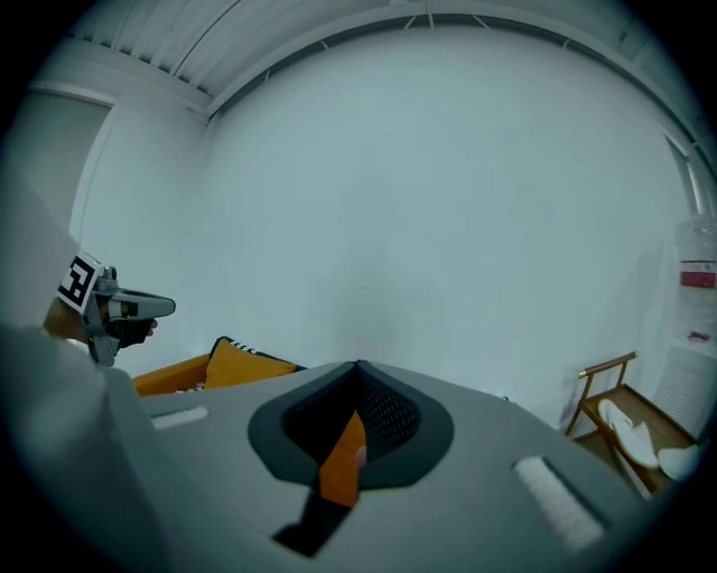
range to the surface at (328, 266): 578 mm
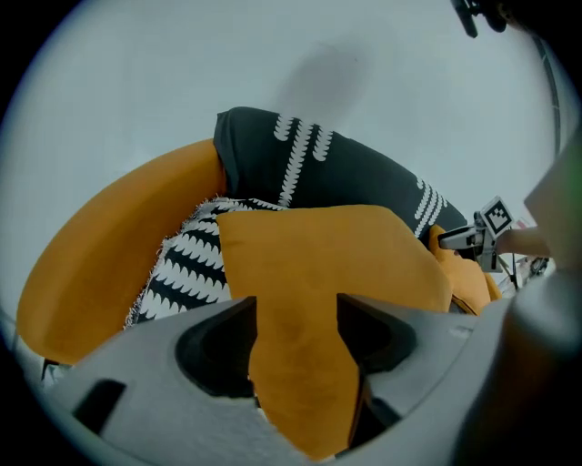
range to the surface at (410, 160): 447 mm
